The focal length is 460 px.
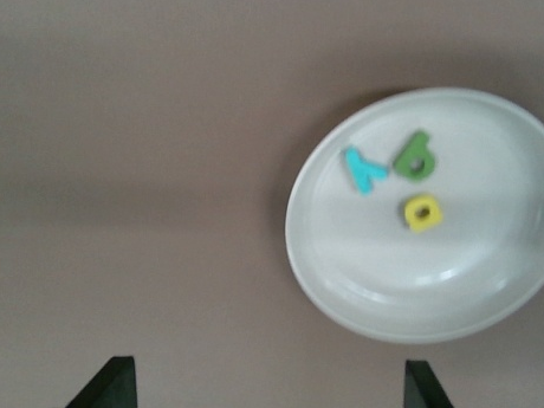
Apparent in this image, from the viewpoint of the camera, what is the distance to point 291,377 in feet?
1.37

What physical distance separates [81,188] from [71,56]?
9.5 centimetres

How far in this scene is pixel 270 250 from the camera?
0.36m

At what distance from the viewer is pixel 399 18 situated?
27.4 cm

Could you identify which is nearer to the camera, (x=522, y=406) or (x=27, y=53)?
(x=27, y=53)

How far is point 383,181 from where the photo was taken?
1.042 feet

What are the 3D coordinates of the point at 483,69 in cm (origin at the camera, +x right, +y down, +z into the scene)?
(13.5, -8.6, 28.2)

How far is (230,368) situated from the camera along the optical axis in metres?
0.42

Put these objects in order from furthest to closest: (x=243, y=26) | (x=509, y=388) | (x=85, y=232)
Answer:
1. (x=509, y=388)
2. (x=85, y=232)
3. (x=243, y=26)

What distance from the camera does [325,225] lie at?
1.098 ft

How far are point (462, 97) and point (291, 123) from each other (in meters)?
0.11

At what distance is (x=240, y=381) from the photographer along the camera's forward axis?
1.391ft

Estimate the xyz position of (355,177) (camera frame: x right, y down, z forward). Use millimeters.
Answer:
(57, -18, 312)

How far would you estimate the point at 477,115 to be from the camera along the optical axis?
0.28 m

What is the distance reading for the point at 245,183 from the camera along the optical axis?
334mm

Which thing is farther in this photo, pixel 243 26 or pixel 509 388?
pixel 509 388

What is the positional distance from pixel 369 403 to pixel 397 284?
0.14m

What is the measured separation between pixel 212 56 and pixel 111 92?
0.07m

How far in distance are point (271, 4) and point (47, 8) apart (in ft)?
0.46

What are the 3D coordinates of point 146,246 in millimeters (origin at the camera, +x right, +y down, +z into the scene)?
(-98, 33, 365)

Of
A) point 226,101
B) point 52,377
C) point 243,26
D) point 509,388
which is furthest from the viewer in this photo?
point 52,377

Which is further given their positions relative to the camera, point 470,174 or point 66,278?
point 66,278

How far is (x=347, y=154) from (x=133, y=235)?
0.18 meters
